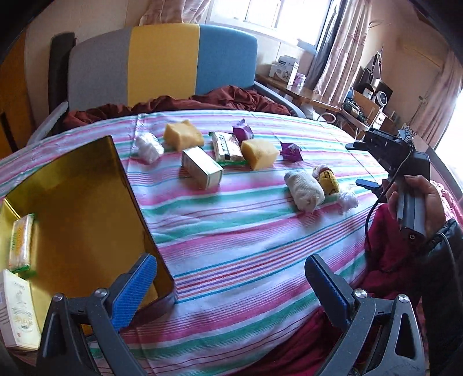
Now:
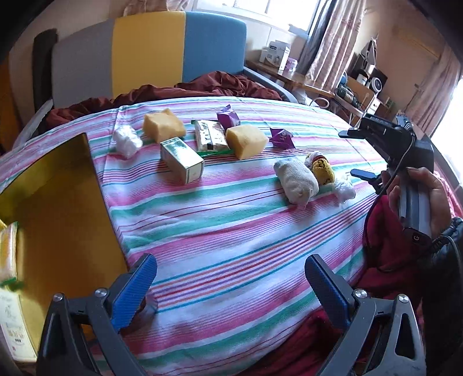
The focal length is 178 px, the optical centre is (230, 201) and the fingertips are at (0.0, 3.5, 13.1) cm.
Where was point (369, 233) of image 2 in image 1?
[370, 238]
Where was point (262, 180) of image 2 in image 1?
[273, 189]
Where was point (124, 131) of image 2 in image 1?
[147, 138]
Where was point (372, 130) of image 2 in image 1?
[375, 143]
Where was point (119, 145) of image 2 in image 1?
[141, 150]
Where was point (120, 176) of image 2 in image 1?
[143, 179]
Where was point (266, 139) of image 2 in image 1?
[277, 152]
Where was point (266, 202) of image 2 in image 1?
[278, 208]
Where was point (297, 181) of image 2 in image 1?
[305, 190]
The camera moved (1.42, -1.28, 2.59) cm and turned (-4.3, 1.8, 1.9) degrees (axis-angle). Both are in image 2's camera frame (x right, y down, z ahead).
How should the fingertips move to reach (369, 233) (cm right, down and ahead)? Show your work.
Same point in image 1: (370, 238)
Lens distortion: too large to triangulate
Depth ≈ 23.1 cm
Right of the camera ≈ 23.7 cm
Down from the camera ≈ 5.4 cm
Offset = (right, down, depth) - fingertips = (23.7, 5.4, 23.1) - (0.0, 3.5, 13.1) = (23.7, 1.9, 10.0) cm
Would closing now pinch that exact spot? no
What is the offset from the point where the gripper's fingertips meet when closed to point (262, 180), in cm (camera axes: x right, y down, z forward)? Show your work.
Same point in image 1: (273, 189)
Lens distortion: small
Without the rotation = (273, 189) rotated by (4.3, -1.8, -1.9) degrees = (267, 174)
Parallax in y = 174 - 180 = -6 px, too small to triangulate
Depth ≈ 27.6 cm
Right of the camera = (x - centre x) * depth / focal length = (262 - 230) * 27.6 / 178 = 5.0 cm
Down from the camera = (y - centre y) * depth / focal length = (180 - 201) * 27.6 / 178 = -3.3 cm
Offset = (right, down, depth) - fingertips = (5.0, -3.3, 27.6) - (0.0, 3.5, 13.1) = (5.0, -6.8, 14.5) cm
Would closing now pinch that exact spot? no
